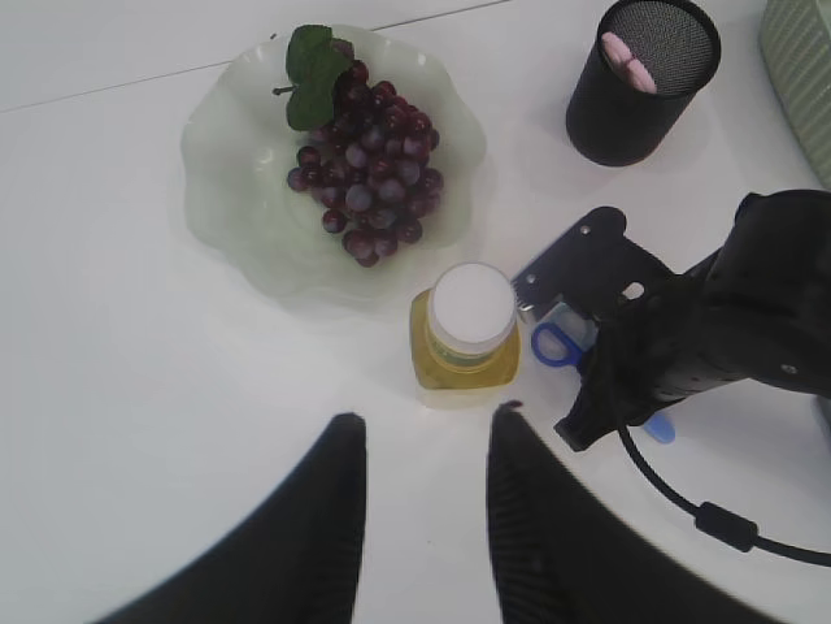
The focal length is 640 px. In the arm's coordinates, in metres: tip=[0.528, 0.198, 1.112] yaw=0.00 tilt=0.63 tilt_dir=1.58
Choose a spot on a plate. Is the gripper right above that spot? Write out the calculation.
Plate: at (240, 146)
Going straight down, the gripper lands at: (421, 461)
Gap right in the picture ≈ -0.143 m
Gap up in the picture ≈ 0.236 m
Picture right, in the arm's axes = (cos(yaw), sin(yaw)) = (cos(0.00), sin(0.00)) = (1.000, 0.000)
Picture up, in the arm's axes = (-sin(yaw), cos(yaw)) = (0.000, 1.000)
Move = gap right × picture right + gap up × picture up = -0.143 × (1.000, 0.000) + 0.236 × (0.000, 1.000) = (-0.143, 0.236) m
Goal = tip + move = (0.528, 0.198) + (-0.143, 0.236) = (0.385, 0.434) m
Distance to move = √((-0.143)² + 0.236²) = 0.276 m
Lined up (within 0.02 m)? 0.276 ≥ 0.02, so no
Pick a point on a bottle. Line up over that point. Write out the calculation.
Bottle: at (462, 319)
Going straight down, the gripper lands at: (421, 461)
Gap right in the picture ≈ 0.017 m
Gap up in the picture ≈ 0.060 m
Picture right, in the arm's axes = (cos(yaw), sin(yaw)) = (cos(0.00), sin(0.00)) = (1.000, 0.000)
Picture up, in the arm's axes = (-sin(yaw), cos(yaw)) = (0.000, 1.000)
Move = gap right × picture right + gap up × picture up = 0.017 × (1.000, 0.000) + 0.060 × (0.000, 1.000) = (0.017, 0.060) m
Goal = tip + move = (0.528, 0.198) + (0.017, 0.060) = (0.545, 0.258) m
Distance to move = √(0.017² + 0.060²) = 0.062 m
Lined up already (within 0.02 m)? 0.062 ≥ 0.02, so no
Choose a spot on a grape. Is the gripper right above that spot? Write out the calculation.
Grape: at (359, 198)
Going straight down, the gripper lands at: (421, 461)
Gap right in the picture ≈ -0.045 m
Gap up in the picture ≈ 0.173 m
Picture right, in the arm's axes = (cos(yaw), sin(yaw)) = (cos(0.00), sin(0.00)) = (1.000, 0.000)
Picture up, in the arm's axes = (-sin(yaw), cos(yaw)) = (0.000, 1.000)
Move = gap right × picture right + gap up × picture up = -0.045 × (1.000, 0.000) + 0.173 × (0.000, 1.000) = (-0.045, 0.173) m
Goal = tip + move = (0.528, 0.198) + (-0.045, 0.173) = (0.483, 0.371) m
Distance to move = √((-0.045)² + 0.173²) = 0.179 m
Lined up (within 0.02 m)? 0.179 ≥ 0.02, so no
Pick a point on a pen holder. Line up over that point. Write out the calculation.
Pen holder: at (656, 51)
Going straight down, the gripper lands at: (421, 461)
Gap right in the picture ≈ 0.159 m
Gap up in the picture ≈ 0.275 m
Picture right, in the arm's axes = (cos(yaw), sin(yaw)) = (cos(0.00), sin(0.00)) = (1.000, 0.000)
Picture up, in the arm's axes = (-sin(yaw), cos(yaw)) = (0.000, 1.000)
Move = gap right × picture right + gap up × picture up = 0.159 × (1.000, 0.000) + 0.275 × (0.000, 1.000) = (0.159, 0.275) m
Goal = tip + move = (0.528, 0.198) + (0.159, 0.275) = (0.687, 0.473) m
Distance to move = √(0.159² + 0.275²) = 0.318 m
Lined up already (within 0.02 m)? 0.318 ≥ 0.02, so no
